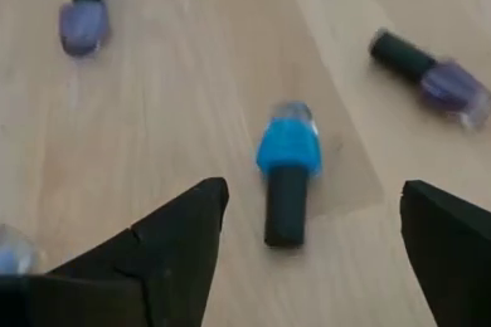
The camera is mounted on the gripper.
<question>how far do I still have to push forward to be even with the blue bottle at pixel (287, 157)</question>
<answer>5.0 centimeters</answer>
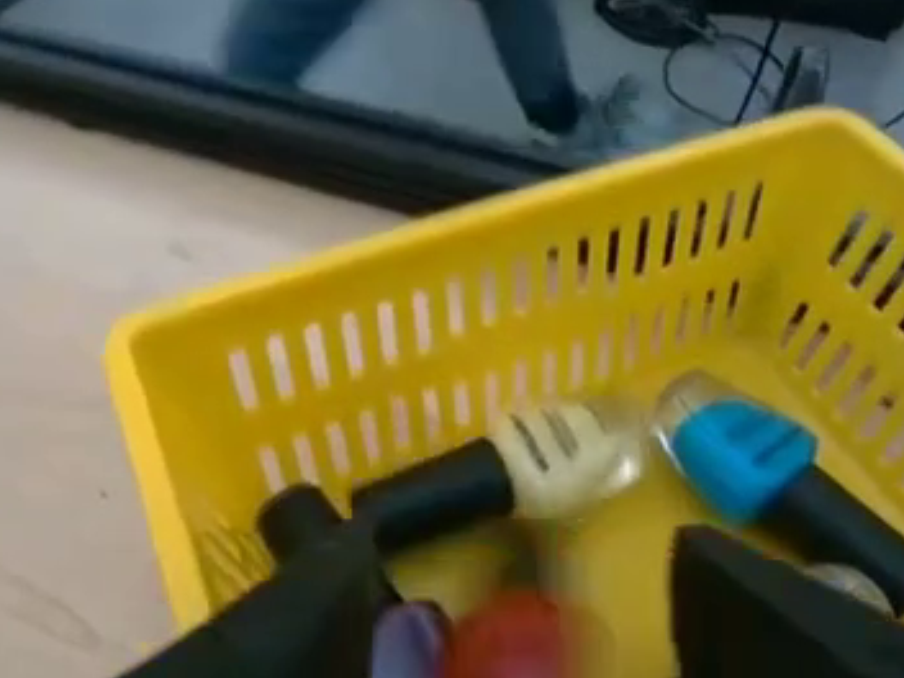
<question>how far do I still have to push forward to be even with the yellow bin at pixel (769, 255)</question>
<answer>9.3 centimeters</answer>
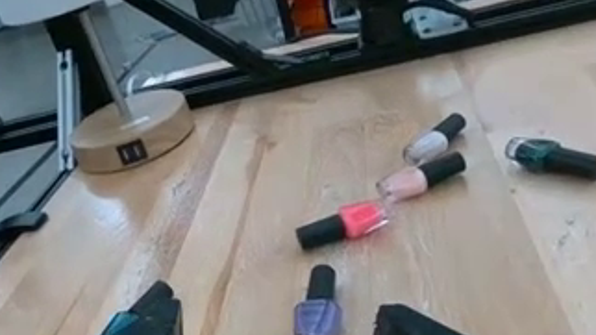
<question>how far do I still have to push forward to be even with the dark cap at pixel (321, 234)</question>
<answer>27.6 centimeters</answer>
